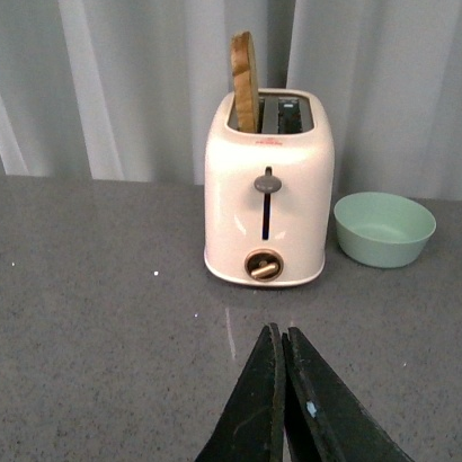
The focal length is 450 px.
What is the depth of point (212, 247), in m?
0.473
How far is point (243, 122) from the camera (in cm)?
46.5
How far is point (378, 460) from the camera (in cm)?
6.2
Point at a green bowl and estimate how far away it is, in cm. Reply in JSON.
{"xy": [384, 229], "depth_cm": 59.5}
